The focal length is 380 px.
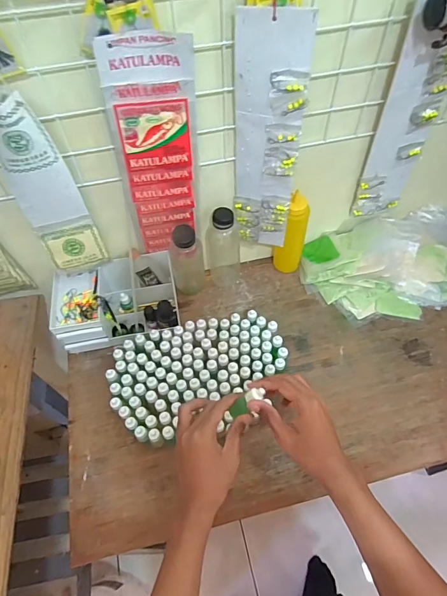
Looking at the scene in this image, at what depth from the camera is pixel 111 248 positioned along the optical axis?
74.5 centimetres

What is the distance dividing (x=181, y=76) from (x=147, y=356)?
45.5 cm

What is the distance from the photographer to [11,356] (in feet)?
2.19

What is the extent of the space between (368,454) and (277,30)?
2.097 feet

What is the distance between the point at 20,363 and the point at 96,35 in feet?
1.67

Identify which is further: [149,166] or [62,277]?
[62,277]

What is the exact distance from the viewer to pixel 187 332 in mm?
728

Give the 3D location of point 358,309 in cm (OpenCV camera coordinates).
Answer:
(28.1, 2.4, 79.1)

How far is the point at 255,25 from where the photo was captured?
0.46 meters

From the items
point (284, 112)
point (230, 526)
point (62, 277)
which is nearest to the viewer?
point (284, 112)

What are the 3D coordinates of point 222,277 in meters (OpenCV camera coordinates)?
(-0.002, -0.044, 0.841)

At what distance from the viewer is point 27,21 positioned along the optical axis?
0.42 m

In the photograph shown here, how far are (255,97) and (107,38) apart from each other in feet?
0.66

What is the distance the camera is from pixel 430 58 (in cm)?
54.0

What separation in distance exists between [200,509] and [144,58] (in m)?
0.53

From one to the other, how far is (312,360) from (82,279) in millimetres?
479

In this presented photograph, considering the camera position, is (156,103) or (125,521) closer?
(156,103)

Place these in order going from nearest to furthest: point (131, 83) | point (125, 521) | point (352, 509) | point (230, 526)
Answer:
point (352, 509) → point (131, 83) → point (125, 521) → point (230, 526)

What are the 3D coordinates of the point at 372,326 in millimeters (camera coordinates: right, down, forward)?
(302, 59, 768)

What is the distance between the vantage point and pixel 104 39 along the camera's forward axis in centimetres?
43.7

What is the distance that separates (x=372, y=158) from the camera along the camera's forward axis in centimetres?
69.4

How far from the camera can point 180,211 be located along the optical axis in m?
0.67

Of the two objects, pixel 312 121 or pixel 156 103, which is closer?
pixel 156 103
